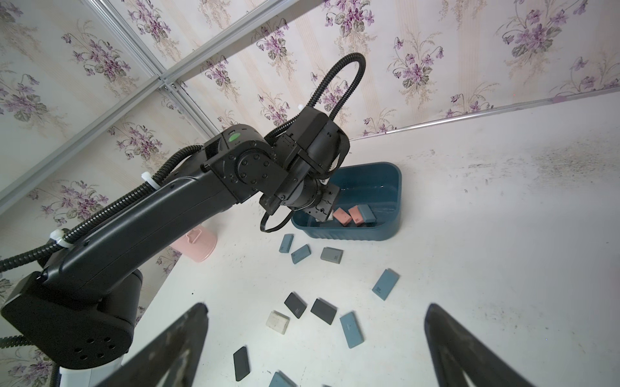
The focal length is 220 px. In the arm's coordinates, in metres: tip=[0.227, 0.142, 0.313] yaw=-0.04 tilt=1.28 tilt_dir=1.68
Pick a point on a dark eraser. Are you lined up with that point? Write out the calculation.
Dark eraser: pixel (242, 364)
Going straight down, the gripper lands: below the picture
Error right in the picture: about -0.294 m
Error up in the picture: about 0.041 m
Picture right, in the arm's axes = (cos(yaw), sin(yaw)) = (cos(-0.04), sin(-0.04)) = (0.999, -0.040)
Picture up, in the arm's axes = (-sin(yaw), cos(yaw)) = (0.040, 0.999)
Move = error right * picture right + error up * picture up = -0.294 * (0.999, -0.040) + 0.041 * (0.040, 0.999) = (-0.292, 0.053) m
Target = tip + move = (0.227, 0.142) + (-0.292, 0.053) = (-0.065, 0.195) m
Length of the move = sqrt((-0.292)^2 + 0.053^2) = 0.297 m
Lined up (within 0.02 m)? 0.297 >= 0.02, so no
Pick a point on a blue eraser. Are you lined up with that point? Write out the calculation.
Blue eraser: pixel (388, 278)
Going straight down, the gripper lands: below the picture
Error right in the picture: about 0.000 m
Error up in the picture: about 0.140 m
Picture right, in the arm's axes = (cos(yaw), sin(yaw)) = (cos(-0.04), sin(-0.04)) = (0.999, -0.040)
Picture up, in the arm's axes = (-sin(yaw), cos(yaw)) = (0.040, 0.999)
Move = error right * picture right + error up * picture up = 0.000 * (0.999, -0.040) + 0.140 * (0.040, 0.999) = (0.006, 0.140) m
Target = tip + move = (0.227, 0.142) + (0.006, 0.140) = (0.233, 0.282) m
Length of the move = sqrt(0.006^2 + 0.140^2) = 0.140 m
Lined up (within 0.02 m)? 0.140 >= 0.02, so no
